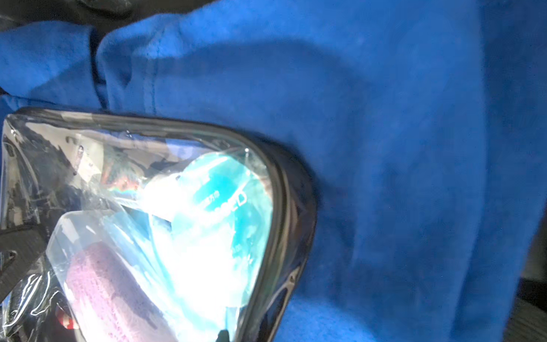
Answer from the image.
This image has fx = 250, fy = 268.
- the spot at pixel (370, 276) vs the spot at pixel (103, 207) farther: the spot at pixel (103, 207)
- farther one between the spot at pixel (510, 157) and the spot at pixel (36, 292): the spot at pixel (36, 292)
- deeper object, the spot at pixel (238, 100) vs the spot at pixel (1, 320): the spot at pixel (1, 320)
